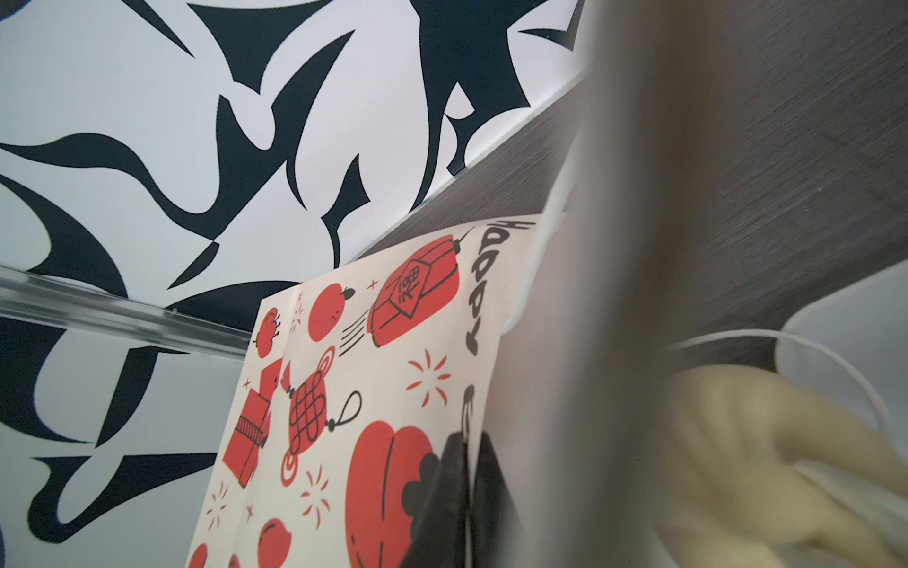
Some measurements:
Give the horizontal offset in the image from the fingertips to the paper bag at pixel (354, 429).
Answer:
Left: 4.3 centimeters.
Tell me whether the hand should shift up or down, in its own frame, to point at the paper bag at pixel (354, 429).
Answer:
Down.
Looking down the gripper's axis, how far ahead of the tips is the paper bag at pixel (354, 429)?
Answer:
2.7 centimeters.
